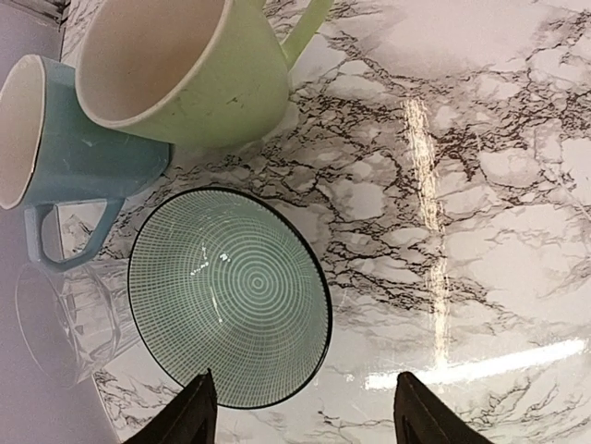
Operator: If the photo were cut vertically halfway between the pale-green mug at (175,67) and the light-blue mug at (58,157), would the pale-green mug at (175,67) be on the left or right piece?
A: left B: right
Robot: B
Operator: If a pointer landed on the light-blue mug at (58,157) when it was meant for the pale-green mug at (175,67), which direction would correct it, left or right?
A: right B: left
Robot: A
